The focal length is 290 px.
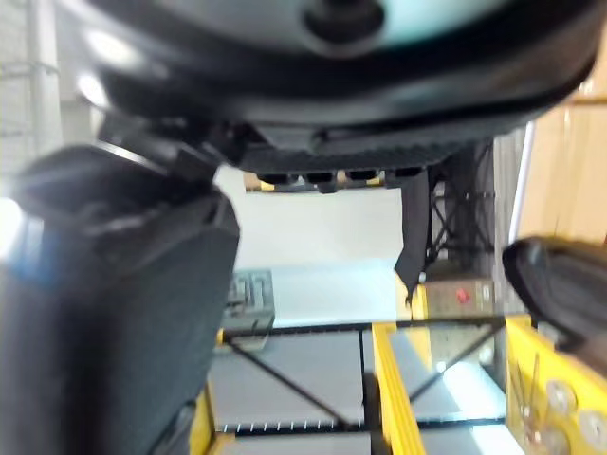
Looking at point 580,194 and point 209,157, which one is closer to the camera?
point 209,157

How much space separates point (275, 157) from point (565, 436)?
1193mm

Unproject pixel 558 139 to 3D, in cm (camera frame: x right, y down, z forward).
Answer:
(32.0, -12.3, 37.2)

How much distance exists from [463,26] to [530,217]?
20.10 inches

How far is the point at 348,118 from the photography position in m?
0.053

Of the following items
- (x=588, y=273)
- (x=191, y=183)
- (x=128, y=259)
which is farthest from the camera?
(x=588, y=273)

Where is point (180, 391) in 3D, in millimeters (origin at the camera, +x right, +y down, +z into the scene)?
(-29, 36, 66)

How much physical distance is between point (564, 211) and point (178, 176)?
469 mm

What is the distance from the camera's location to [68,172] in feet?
0.153

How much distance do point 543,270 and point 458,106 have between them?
41.8 cm

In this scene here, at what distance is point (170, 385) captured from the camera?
0.063 m

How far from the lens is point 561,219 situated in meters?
0.378

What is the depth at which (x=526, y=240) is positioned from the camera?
0.391 meters

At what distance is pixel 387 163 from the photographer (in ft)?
0.239

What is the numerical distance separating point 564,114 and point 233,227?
0.462 meters

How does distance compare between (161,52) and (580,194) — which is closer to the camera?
(161,52)

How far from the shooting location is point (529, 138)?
41.4 centimetres

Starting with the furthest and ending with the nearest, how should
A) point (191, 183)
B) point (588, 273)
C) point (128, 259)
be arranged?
1. point (588, 273)
2. point (191, 183)
3. point (128, 259)

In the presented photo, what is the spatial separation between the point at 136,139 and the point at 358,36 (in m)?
0.051

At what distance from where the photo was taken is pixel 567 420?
0.794 metres

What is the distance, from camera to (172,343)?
6.1 cm

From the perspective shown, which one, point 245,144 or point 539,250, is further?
point 539,250

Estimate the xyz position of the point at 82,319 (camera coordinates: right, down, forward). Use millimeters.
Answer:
(-35, 13, 45)
